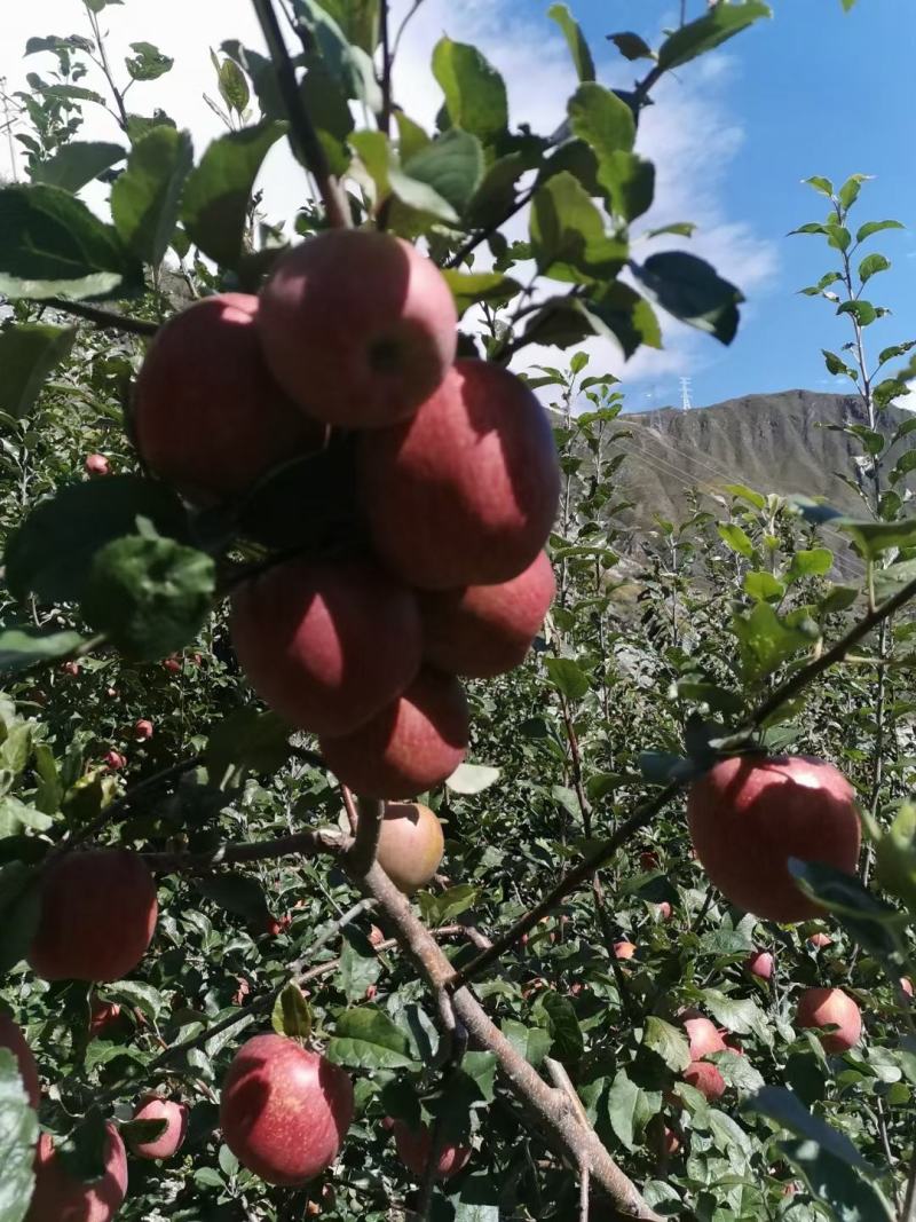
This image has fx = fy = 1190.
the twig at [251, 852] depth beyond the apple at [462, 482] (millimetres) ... 184
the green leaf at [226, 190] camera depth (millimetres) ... 463
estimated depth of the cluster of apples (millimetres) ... 421
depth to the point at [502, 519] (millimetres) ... 430
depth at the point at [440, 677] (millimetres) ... 512
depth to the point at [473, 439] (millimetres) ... 423
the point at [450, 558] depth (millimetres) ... 428
